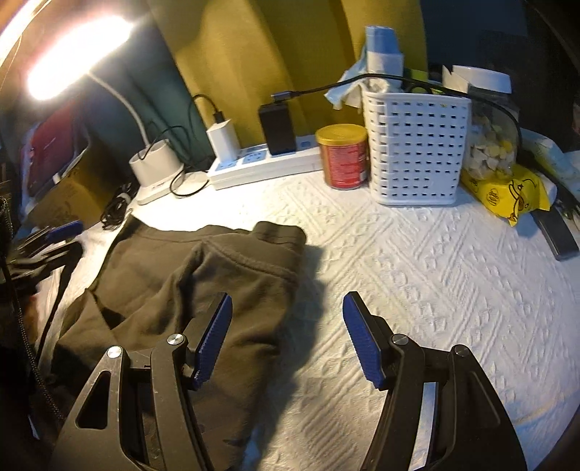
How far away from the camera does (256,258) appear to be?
0.523ft

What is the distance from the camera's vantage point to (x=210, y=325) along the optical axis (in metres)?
0.085

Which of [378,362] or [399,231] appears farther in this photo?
[399,231]

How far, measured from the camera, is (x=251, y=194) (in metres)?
0.277

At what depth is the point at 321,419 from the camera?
3.96 inches

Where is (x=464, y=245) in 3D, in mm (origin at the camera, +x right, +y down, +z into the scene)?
(155, 7, 152)

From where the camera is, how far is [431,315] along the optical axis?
12.6 centimetres

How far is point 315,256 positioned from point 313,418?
5.04 inches

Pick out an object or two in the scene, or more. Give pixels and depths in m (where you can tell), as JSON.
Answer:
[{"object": "desk lamp", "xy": [72, 47]}, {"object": "white quilted bedspread", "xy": [416, 275], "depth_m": 0.150}]

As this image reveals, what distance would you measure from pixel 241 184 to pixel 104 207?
0.324 metres

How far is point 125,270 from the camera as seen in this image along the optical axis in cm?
20.6

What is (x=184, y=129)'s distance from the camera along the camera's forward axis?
322mm

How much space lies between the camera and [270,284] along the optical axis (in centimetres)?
14.8

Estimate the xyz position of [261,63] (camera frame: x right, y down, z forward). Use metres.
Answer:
(-0.033, -0.212, 0.213)

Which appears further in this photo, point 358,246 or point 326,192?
point 326,192

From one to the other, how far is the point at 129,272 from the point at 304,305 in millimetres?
194

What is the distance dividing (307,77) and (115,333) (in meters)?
0.360

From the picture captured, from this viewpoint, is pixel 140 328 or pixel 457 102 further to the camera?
pixel 140 328
